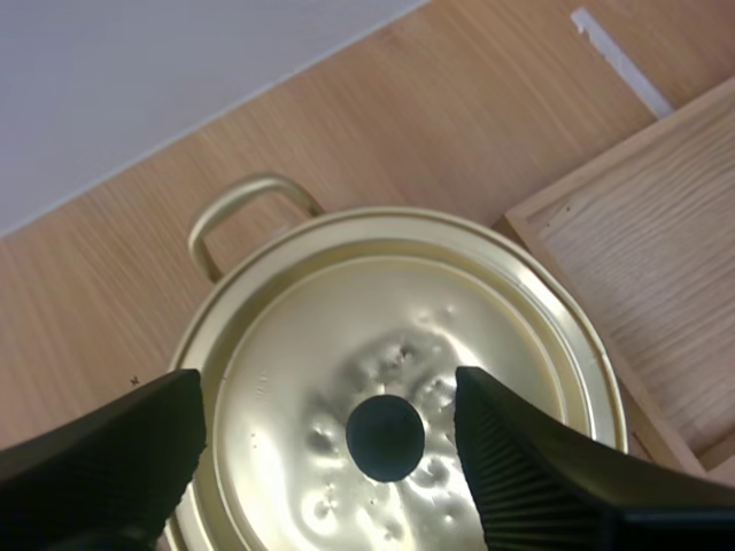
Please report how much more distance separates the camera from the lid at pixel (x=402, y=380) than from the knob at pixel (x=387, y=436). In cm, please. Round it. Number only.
3
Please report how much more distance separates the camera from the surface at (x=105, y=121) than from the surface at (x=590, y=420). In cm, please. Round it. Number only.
8
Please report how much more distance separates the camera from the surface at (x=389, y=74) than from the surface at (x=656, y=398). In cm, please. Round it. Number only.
5
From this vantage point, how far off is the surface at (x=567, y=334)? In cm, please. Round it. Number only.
17
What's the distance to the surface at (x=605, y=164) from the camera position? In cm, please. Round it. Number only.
24
